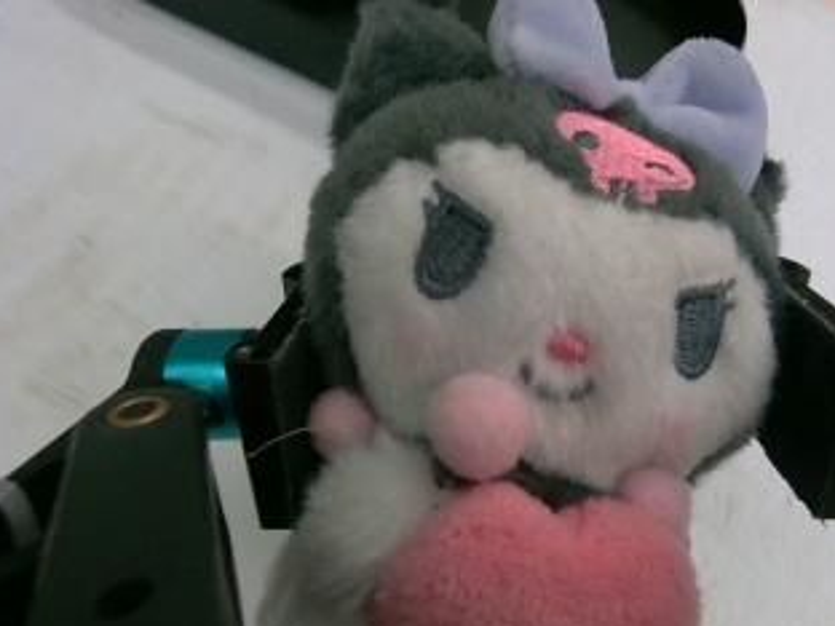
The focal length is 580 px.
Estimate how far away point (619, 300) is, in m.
0.07
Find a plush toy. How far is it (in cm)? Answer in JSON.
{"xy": [544, 287], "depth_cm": 6.7}
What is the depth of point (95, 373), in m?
0.16
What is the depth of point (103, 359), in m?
0.16
